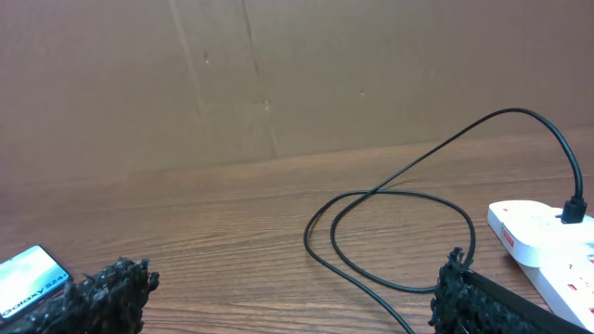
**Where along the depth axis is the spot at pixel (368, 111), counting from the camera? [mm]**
Roughly 593 mm.

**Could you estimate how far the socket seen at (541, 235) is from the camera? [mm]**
Roughly 260 mm.

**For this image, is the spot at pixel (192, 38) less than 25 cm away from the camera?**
No.

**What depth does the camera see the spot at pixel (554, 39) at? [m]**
Roughly 0.495 m.

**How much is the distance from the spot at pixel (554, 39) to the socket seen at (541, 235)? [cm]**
Roughly 41.8 cm.

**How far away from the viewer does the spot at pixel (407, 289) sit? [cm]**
Roughly 29.7 cm.

